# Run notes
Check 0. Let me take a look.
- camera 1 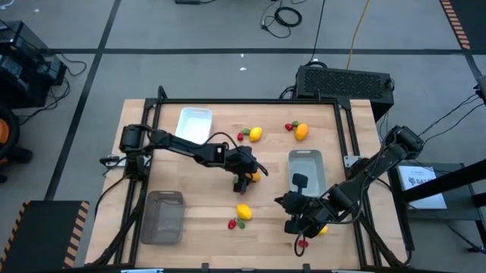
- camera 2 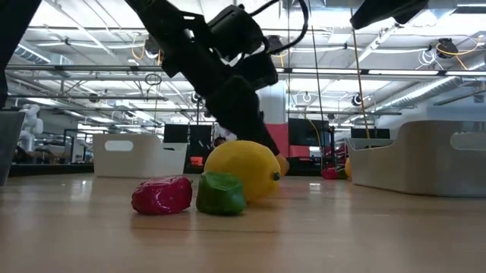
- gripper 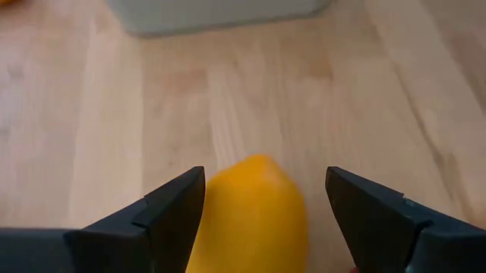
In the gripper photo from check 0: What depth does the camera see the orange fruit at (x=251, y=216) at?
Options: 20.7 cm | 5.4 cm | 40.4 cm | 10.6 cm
10.6 cm

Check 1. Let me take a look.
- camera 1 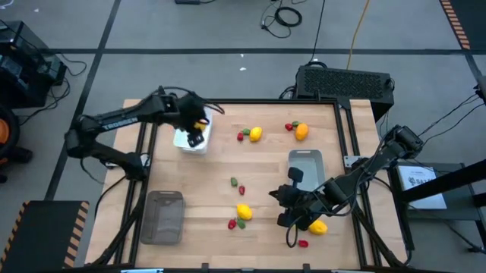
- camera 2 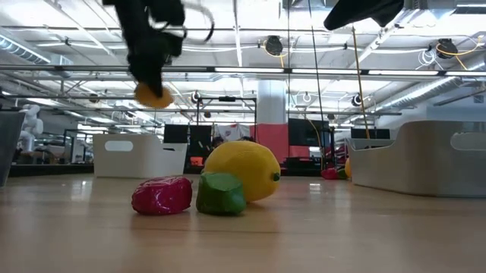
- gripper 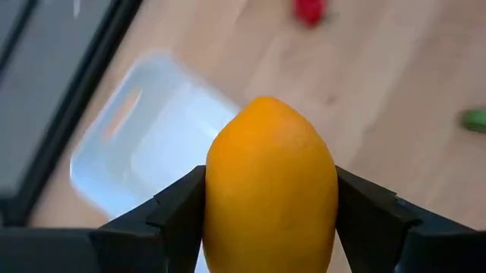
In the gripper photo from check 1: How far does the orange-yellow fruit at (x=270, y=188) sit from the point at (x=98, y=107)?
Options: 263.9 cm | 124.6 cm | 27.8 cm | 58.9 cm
27.8 cm

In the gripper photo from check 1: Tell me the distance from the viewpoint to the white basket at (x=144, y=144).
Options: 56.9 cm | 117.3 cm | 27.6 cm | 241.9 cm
27.6 cm

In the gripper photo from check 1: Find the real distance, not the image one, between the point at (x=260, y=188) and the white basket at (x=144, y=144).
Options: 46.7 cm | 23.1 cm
23.1 cm

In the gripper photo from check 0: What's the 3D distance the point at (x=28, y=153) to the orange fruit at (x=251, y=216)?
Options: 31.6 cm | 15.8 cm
15.8 cm

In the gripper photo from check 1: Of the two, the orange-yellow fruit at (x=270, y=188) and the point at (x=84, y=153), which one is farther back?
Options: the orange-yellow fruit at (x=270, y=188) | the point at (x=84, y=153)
the point at (x=84, y=153)

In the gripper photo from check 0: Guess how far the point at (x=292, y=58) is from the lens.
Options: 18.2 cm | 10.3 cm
18.2 cm

